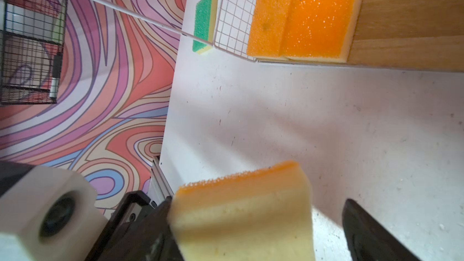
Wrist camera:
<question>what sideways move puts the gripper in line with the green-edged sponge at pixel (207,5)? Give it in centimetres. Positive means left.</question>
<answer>10.0</answer>
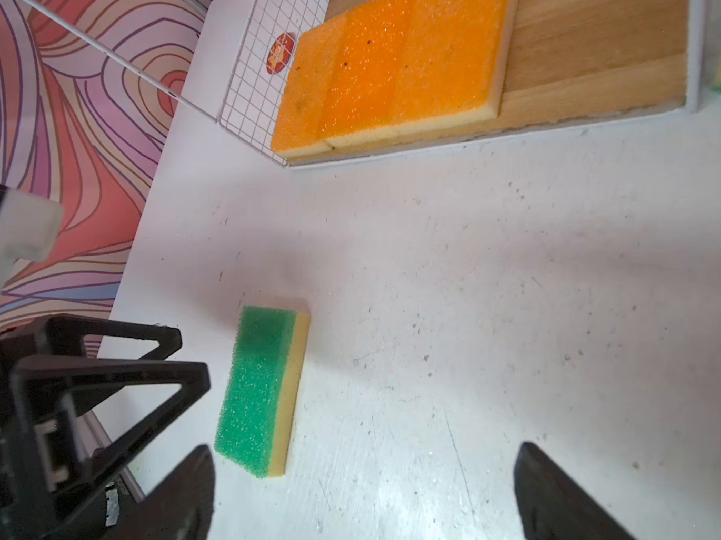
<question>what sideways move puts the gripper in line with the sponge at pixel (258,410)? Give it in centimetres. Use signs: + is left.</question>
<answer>7.4</answer>
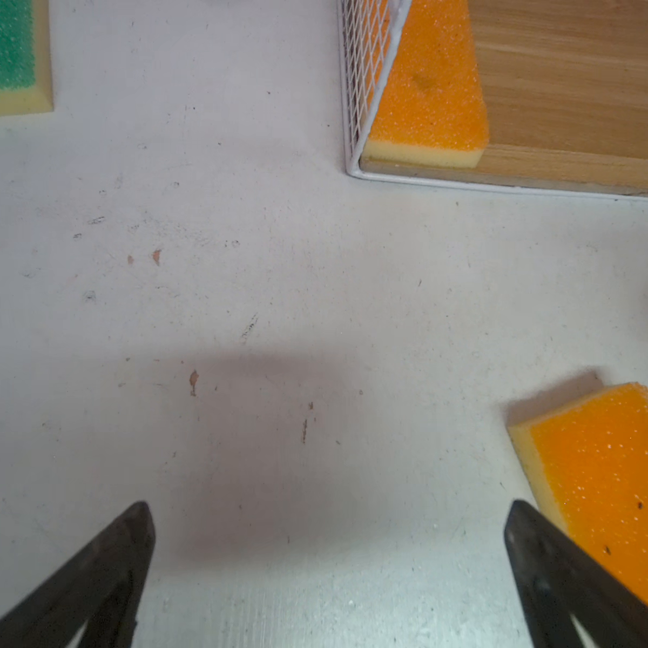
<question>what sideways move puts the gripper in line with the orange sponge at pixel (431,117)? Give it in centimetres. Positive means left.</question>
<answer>-5.9</answer>
